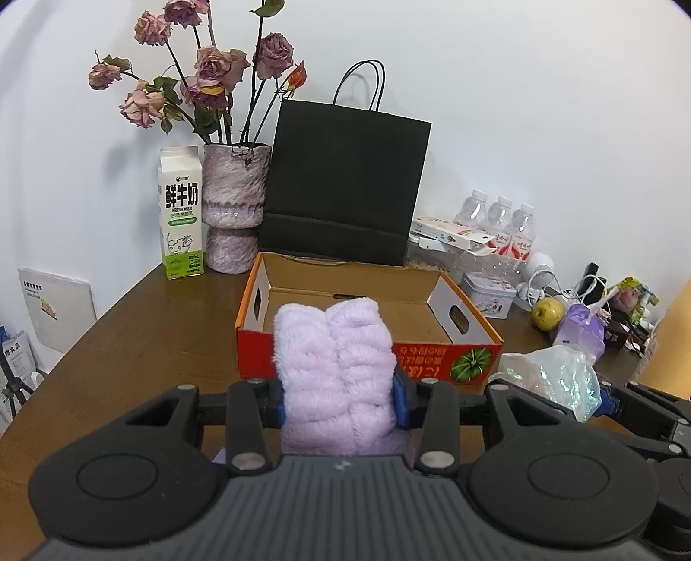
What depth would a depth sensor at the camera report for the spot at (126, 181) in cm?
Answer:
60.2 centimetres
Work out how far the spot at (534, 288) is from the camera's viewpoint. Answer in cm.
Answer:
64.4 centimetres
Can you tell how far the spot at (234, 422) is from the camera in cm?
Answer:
7.4 centimetres
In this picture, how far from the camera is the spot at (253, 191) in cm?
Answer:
52.2 centimetres
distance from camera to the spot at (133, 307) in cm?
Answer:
42.8 centimetres
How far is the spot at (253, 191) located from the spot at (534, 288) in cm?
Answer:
62.6 centimetres
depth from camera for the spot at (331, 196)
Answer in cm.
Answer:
52.3 centimetres
